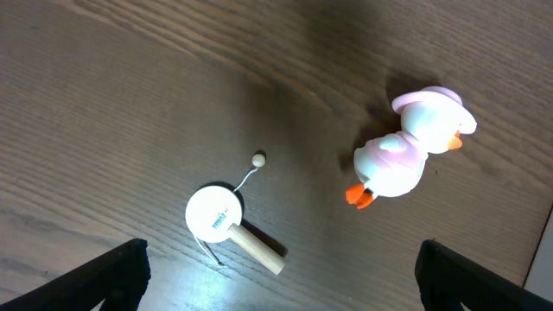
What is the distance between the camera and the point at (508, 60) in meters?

About 0.284 meters.

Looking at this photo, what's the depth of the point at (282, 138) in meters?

About 0.266 meters.

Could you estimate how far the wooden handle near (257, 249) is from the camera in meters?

About 0.248 meters.

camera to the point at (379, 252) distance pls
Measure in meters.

About 0.268 meters.

